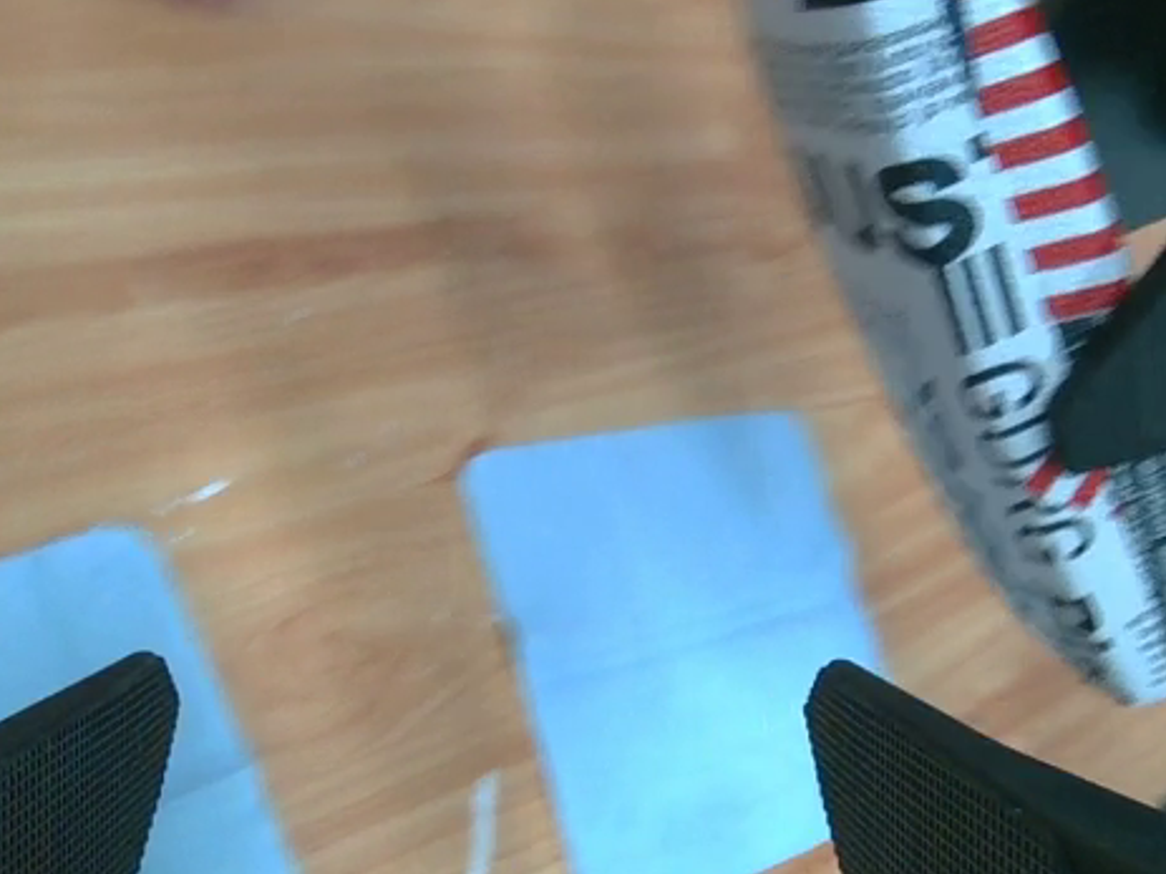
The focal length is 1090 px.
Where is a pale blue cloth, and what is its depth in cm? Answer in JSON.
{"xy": [661, 535], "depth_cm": 32.6}
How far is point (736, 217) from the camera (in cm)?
38.5
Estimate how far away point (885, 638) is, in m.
0.366
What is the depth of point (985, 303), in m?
0.156
